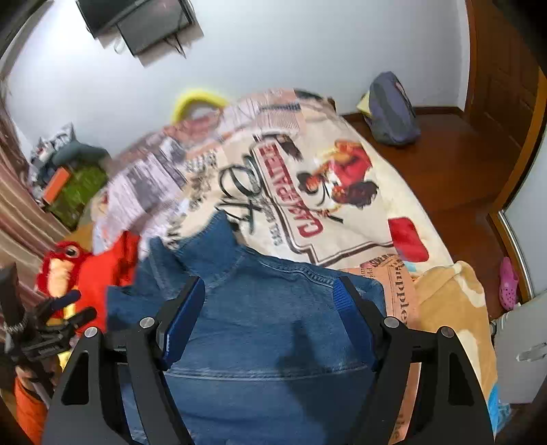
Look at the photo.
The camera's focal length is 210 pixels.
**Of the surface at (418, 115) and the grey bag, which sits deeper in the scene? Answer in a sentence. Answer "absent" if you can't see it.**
Of the surface at (418, 115) and the grey bag, the one sitting further away is the surface at (418, 115).

